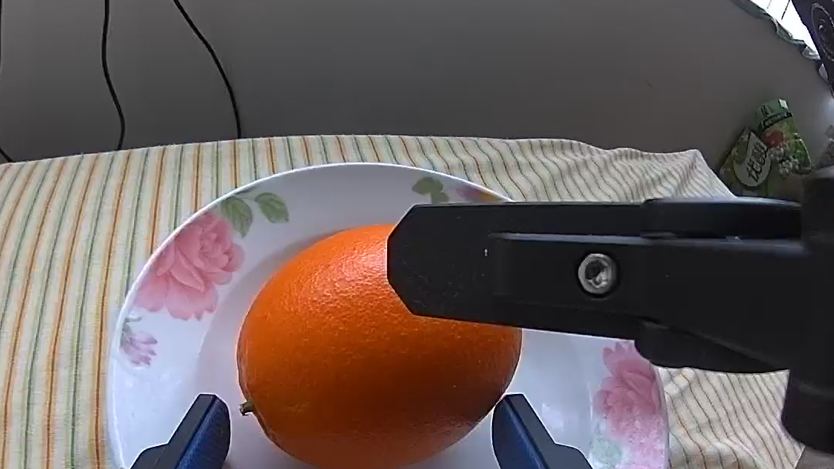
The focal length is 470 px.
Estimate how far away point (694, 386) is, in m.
0.18
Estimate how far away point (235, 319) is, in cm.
15.4
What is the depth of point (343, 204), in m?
0.19
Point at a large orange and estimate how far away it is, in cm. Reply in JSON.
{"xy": [370, 351], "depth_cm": 9.0}
